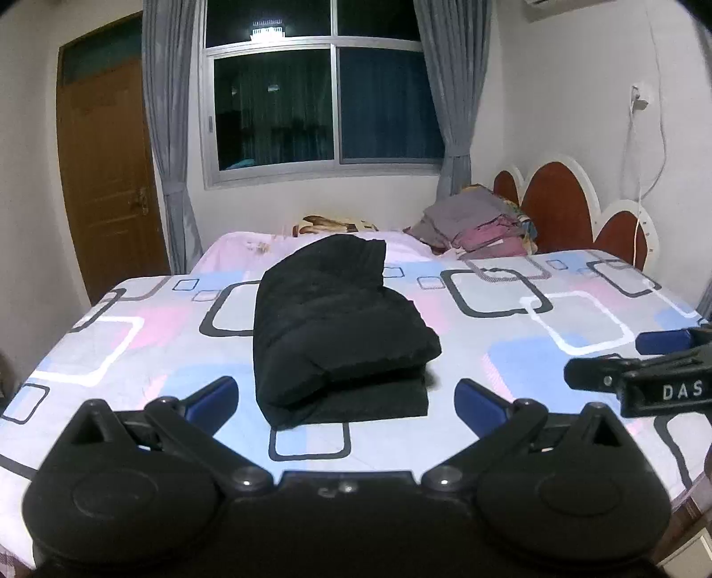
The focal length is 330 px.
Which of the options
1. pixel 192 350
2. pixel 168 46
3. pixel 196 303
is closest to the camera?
pixel 192 350

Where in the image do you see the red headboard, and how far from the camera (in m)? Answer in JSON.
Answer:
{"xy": [561, 205], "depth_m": 1.414}

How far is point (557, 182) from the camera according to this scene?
141.4cm

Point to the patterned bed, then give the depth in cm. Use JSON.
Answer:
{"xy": [556, 320], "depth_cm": 58.3}

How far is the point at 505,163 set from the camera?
6.407 feet

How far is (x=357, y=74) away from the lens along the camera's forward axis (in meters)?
1.755

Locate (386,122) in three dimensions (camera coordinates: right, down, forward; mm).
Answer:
(218, -1140, 1909)

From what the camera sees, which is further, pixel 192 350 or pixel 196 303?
pixel 196 303

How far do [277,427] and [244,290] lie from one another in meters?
0.420

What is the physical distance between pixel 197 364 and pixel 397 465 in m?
0.342

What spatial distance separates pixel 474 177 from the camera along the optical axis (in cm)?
204.4

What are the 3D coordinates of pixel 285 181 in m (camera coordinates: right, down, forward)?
(-0.420, -0.740, 1.955)

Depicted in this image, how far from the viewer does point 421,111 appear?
1897 millimetres

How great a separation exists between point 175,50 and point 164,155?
70.4 cm

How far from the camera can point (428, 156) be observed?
6.660 ft

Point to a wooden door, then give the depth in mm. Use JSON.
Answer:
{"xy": [107, 178], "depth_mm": 1658}

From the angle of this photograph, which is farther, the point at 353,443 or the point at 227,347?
the point at 227,347

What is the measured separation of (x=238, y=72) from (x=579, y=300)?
2.145m

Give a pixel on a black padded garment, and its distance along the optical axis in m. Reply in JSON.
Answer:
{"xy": [338, 329], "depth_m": 0.386}

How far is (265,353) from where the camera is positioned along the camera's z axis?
1.255 ft

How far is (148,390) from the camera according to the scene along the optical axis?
1.359ft
